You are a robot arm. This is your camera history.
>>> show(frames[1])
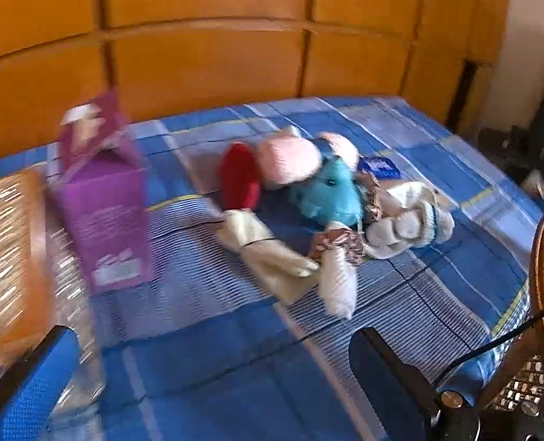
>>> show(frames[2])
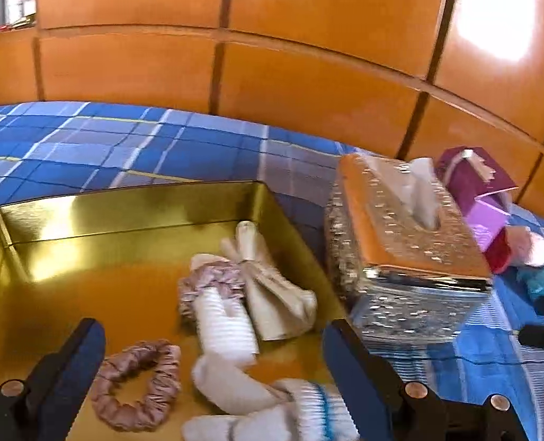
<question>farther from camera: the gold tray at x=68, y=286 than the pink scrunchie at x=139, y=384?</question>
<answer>Yes</answer>
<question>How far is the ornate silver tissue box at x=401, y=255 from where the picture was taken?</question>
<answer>21.2 cm</answer>
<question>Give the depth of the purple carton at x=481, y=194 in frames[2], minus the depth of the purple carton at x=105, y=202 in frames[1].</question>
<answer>8.0 cm</answer>
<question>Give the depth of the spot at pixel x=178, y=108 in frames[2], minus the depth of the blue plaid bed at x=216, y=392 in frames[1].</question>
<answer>37.5 cm</answer>
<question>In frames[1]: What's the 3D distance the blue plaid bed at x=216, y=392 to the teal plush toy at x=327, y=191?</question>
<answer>22.3 cm</answer>
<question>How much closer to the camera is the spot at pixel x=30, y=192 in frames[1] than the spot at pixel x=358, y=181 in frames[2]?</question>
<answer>10.4 cm</answer>
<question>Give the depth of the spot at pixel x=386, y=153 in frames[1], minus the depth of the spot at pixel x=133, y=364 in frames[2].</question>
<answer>34.5 cm</answer>
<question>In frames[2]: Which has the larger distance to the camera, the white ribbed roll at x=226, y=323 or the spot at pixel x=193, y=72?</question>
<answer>The spot at pixel x=193, y=72</answer>
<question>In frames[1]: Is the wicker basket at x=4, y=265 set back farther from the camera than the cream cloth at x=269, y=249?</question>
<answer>No</answer>
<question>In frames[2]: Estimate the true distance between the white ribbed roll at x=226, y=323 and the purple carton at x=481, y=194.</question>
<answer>26.8 cm</answer>
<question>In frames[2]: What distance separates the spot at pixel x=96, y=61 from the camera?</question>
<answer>50.9 cm</answer>
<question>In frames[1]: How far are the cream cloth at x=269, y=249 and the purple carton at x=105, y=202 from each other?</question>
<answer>14.8 cm</answer>
